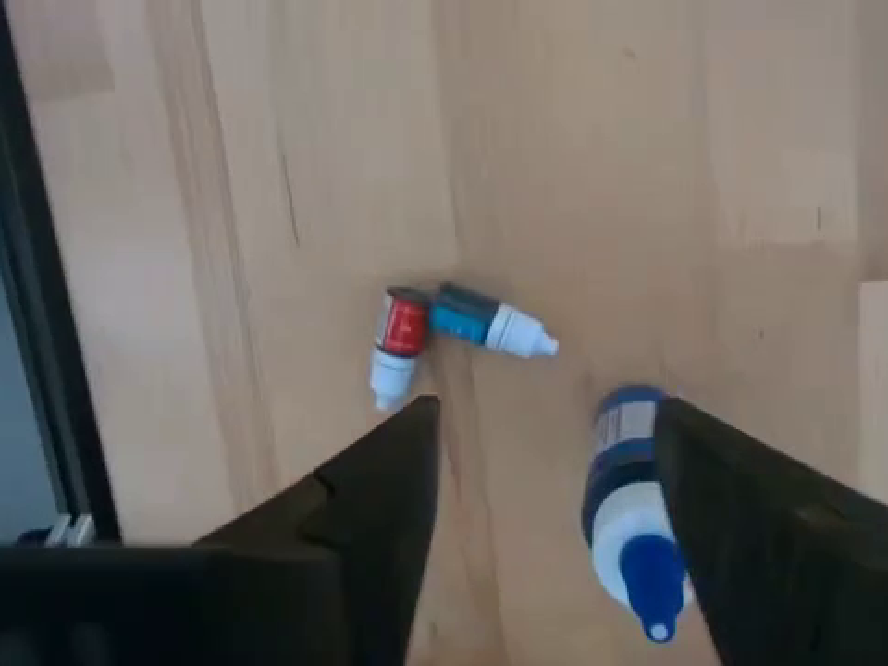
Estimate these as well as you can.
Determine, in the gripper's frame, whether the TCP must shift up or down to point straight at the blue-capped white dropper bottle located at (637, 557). For pointing at the blue-capped white dropper bottle located at (637, 557), the required vertical shift in the end effector's frame is down.
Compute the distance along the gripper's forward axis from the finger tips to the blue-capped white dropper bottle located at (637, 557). The approach-axis offset between the TCP and the blue-capped white dropper bottle located at (637, 557) is 0.013 m.
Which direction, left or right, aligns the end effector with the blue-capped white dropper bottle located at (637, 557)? Aligning the TCP with the blue-capped white dropper bottle located at (637, 557) requires a shift to the right.
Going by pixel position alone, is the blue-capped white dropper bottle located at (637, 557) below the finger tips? Yes.
